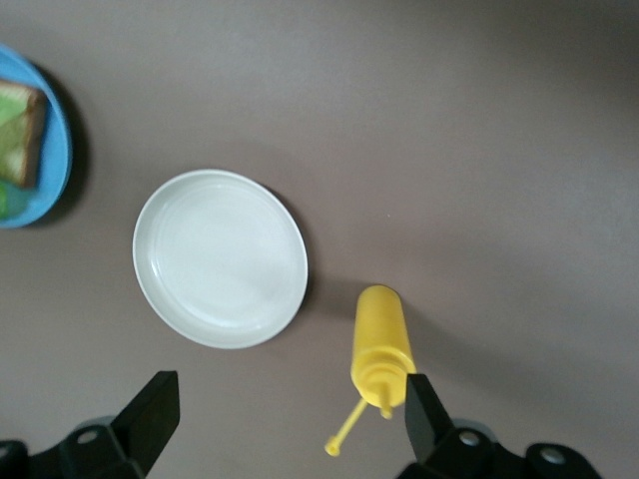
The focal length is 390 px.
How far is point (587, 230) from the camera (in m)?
0.370
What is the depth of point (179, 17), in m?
0.387
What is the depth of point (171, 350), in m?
0.482
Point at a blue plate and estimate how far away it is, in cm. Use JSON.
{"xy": [54, 169], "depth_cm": 43.9}
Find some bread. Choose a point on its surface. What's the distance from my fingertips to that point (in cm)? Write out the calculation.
Where the fingertips would meet: pixel (296, 381), depth ~ 16.4 cm
Bread: pixel (23, 104), depth ~ 40.8 cm
Ahead = object depth - fingertip depth = 40.8 - 16.4 = 24.4 cm
Right of the fingertips ~ -30.7 cm
Down from the fingertips ~ -20.6 cm
Total distance = sqrt(ahead**2 + right**2 + down**2) = sqrt(24.4**2 + (-30.7)**2 + (-20.6)**2) = 44.3 cm
